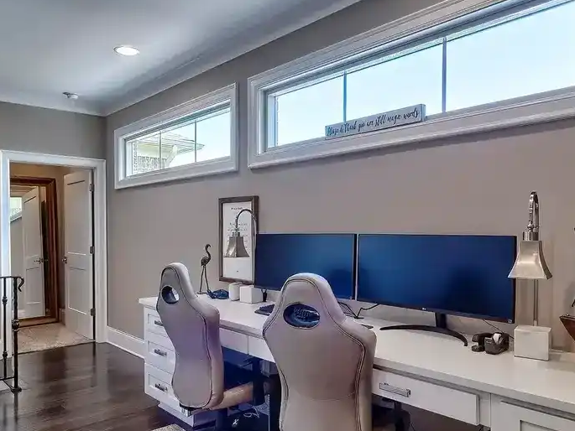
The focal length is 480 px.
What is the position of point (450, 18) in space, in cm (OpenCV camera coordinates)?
(77, -93, 235)

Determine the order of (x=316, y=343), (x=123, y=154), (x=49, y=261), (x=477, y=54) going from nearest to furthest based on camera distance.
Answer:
1. (x=316, y=343)
2. (x=477, y=54)
3. (x=123, y=154)
4. (x=49, y=261)

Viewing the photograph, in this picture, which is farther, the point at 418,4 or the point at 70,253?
the point at 70,253

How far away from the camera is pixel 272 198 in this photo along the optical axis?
3.28 m

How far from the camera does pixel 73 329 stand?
19.1 ft

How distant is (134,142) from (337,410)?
4029mm

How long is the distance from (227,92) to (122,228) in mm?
2180

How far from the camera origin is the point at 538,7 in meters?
2.16

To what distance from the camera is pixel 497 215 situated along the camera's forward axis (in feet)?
7.09

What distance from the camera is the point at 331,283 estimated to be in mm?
2555

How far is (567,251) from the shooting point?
1969 mm

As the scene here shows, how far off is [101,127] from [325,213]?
140 inches

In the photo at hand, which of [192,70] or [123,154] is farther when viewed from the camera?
[123,154]

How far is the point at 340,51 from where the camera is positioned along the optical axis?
2.85 m

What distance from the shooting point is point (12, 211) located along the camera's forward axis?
6.68m

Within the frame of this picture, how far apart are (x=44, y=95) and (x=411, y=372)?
4486mm

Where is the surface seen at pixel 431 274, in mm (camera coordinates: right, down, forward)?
(636, 267, 2134)

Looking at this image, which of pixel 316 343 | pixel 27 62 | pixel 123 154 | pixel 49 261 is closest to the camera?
pixel 316 343

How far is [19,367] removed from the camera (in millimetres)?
4319

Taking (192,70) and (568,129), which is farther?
(192,70)

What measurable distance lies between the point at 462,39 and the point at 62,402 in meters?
3.53

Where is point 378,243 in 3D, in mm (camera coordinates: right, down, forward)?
(443, 143, 2366)

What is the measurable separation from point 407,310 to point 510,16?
4.73ft
